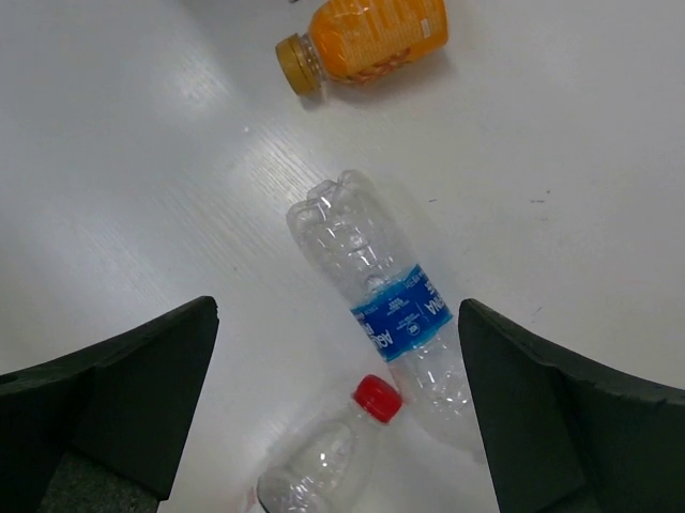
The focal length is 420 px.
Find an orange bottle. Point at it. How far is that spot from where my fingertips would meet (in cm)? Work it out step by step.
Where the fingertips would meet: pixel (335, 307), depth ≈ 14.9 cm
Orange bottle: pixel (358, 40), depth ≈ 27.8 cm
Forward = object depth − fingertip depth = 27.8 − 14.9 = 12.9 cm
Right of the fingertips ≈ 1.0 cm
Down from the fingertips ≈ -16.1 cm
Distance = √(forward² + right² + down²) = √(12.9² + 1.0² + (-16.1)²) = 20.7 cm
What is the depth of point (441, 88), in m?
0.326
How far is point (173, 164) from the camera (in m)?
0.327
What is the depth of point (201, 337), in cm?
13.6
